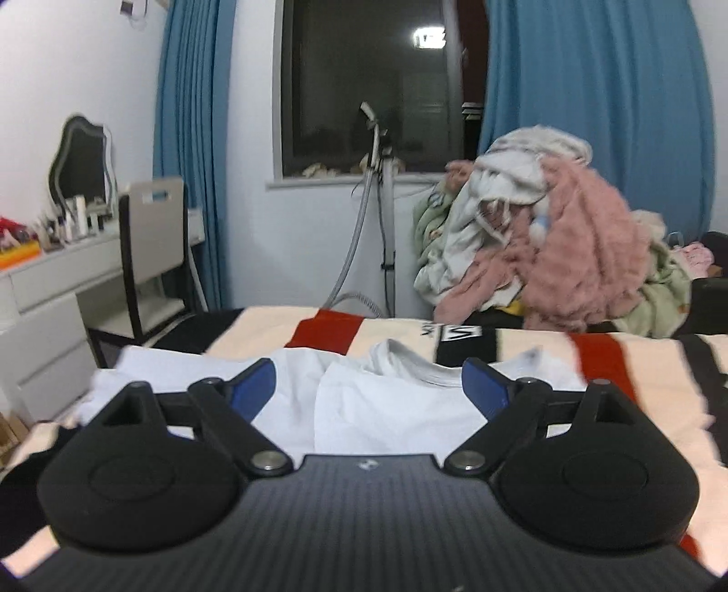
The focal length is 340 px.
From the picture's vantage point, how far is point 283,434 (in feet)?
0.98

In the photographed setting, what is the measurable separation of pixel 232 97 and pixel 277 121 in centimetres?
31.8

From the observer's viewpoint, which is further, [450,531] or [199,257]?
[199,257]

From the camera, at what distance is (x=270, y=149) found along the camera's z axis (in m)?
1.58

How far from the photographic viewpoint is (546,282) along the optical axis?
2.803ft

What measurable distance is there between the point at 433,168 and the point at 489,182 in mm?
606

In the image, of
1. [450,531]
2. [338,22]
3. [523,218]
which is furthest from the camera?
[338,22]

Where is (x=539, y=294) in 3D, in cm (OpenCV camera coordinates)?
(47.2, 3.3, 86.3)

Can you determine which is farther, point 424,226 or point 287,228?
point 287,228

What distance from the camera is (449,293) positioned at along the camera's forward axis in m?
1.06

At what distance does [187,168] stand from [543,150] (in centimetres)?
168.5

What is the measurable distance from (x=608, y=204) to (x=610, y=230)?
0.10 m

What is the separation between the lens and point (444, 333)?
1.606 feet

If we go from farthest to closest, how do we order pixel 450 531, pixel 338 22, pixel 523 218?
1. pixel 338 22
2. pixel 523 218
3. pixel 450 531

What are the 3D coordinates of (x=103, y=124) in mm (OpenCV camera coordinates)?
(-1300, -772, 1117)

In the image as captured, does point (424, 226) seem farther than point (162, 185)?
Yes

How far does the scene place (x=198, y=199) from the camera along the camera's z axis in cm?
157.9

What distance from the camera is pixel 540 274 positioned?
869 millimetres

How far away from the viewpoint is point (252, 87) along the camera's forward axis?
148.4 centimetres

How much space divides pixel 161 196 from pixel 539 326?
1.39 m

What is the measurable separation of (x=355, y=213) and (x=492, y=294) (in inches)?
32.16

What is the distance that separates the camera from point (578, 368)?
0.39 metres

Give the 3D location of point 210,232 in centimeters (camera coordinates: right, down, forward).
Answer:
(-85.6, -27.3, 164.7)
